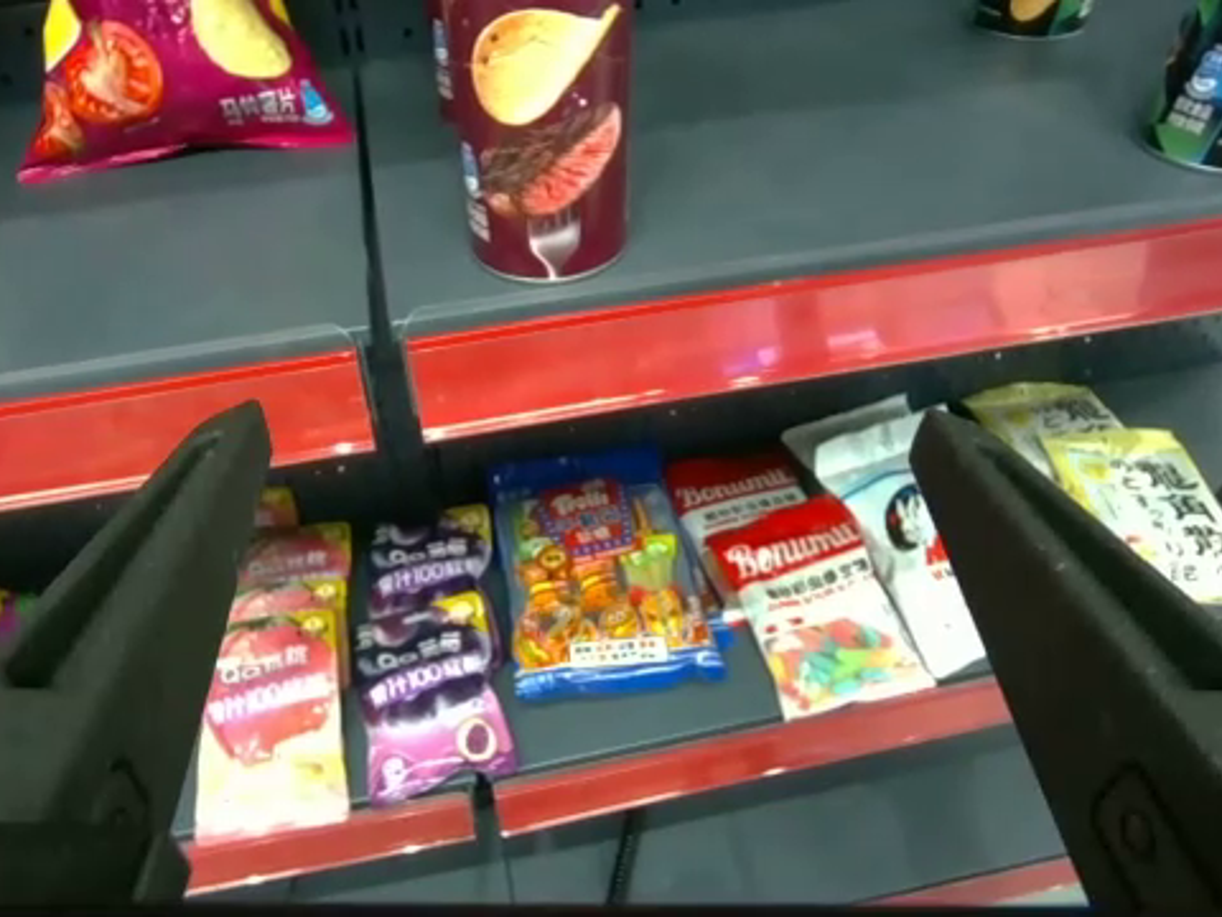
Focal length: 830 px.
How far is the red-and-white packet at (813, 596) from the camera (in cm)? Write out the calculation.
Real size ≈ 16.4 cm
Opposite edges: (776, 512), (860, 701)
Size in pixels = √((860 − 776)² + (701 − 512)²) = 207 px
Depth = focal length × real size ÷ size in pixels = 830 × 16.4 ÷ 207 = 65.8 cm
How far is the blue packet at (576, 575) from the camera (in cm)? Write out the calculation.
Real size ≈ 15.4 cm
Opposite edges: (510, 584), (691, 562)
Size in pixels = √((691 − 510)² + (584 − 562)²) = 182 px
Depth = focal length × real size ÷ size in pixels = 830 × 15.4 ÷ 182 = 70.2 cm
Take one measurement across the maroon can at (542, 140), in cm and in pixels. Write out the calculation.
Real size ≈ 6.0 cm
Opposite edges: (462, 140), (625, 140)
Size in pixels = 625 − 462 = 163 px
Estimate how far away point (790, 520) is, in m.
0.70
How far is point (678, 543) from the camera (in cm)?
70.8
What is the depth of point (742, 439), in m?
0.82
